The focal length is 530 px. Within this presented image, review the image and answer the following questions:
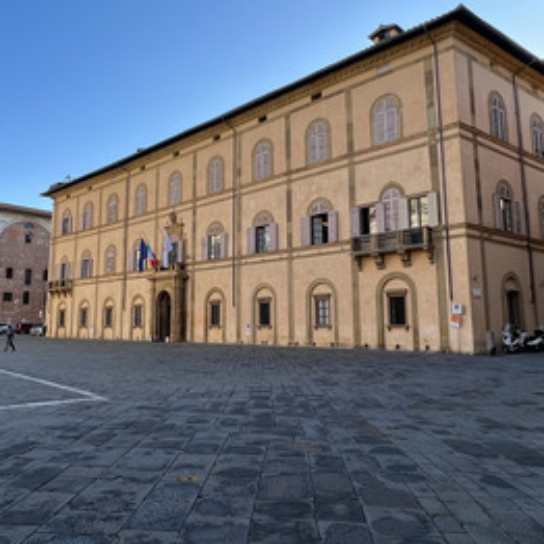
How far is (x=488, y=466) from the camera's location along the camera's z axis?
4.48 metres

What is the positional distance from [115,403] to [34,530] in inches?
180

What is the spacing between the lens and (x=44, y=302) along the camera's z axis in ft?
150

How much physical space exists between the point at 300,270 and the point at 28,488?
1949cm

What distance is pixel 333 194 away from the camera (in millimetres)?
22022

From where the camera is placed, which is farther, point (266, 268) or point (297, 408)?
point (266, 268)

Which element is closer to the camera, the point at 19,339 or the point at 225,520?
the point at 225,520

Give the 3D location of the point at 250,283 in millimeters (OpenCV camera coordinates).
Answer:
(-1107, 478, 24804)

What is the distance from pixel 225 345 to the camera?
23806 millimetres

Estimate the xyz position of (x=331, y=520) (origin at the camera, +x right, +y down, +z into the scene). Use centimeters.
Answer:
(34, 145, 318)

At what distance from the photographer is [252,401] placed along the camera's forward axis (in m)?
7.52

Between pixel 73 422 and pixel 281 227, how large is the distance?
18.3m

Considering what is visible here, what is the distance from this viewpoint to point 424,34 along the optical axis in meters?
19.5

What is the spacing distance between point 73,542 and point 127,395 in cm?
561

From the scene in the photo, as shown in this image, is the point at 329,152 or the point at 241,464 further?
the point at 329,152

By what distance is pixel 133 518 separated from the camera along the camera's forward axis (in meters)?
3.12

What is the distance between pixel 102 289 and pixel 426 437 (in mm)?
31026

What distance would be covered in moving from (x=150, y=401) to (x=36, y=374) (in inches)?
206

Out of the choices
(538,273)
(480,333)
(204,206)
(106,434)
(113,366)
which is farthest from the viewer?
(204,206)

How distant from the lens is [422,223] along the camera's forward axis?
64.2ft

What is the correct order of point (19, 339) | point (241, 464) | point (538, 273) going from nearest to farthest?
point (241, 464), point (538, 273), point (19, 339)

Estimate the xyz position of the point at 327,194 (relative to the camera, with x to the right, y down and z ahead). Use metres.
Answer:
(2.24, -3.33, 22.23)

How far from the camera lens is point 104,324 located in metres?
33.4
